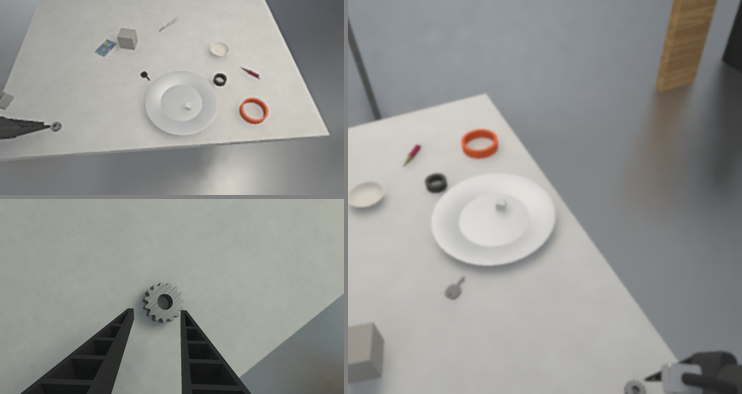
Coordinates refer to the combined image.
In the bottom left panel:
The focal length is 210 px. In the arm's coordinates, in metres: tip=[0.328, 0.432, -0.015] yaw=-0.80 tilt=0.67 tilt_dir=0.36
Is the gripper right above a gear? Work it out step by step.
Gear: pixel (171, 298)
Spot straight below the gripper: (147, 316)
Offset right in the picture ~ 0.017 m
Offset up in the picture ~ 0.014 m
Picture right, in the arm's axes = (cos(yaw), sin(yaw)) = (cos(-0.80), sin(-0.80)) = (0.697, -0.717)
Picture up, in the arm's axes = (-sin(yaw), cos(yaw)) = (0.717, 0.697)
Move = offset right * picture right + offset up * picture up = 0.017 * (0.697, -0.717) + 0.014 * (0.717, 0.697) = (0.022, -0.002) m
Goal = tip + move = (0.328, 0.432) + (0.022, -0.002) = (0.350, 0.430) m
Distance to move = sqrt(0.022**2 + (-0.002)**2) = 0.022 m
Lined up (within 0.02 m)? 0.022 >= 0.02, so no
